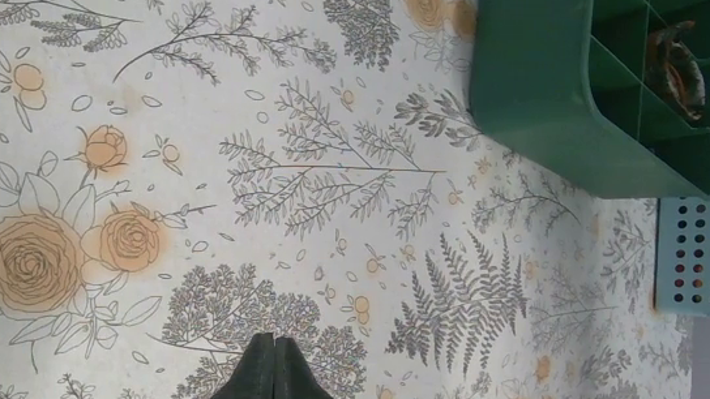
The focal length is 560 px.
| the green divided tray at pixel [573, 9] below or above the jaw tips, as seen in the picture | above |
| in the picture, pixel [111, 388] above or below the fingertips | below |
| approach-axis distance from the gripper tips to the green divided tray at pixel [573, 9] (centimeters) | 24 |
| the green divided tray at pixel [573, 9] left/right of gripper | right |
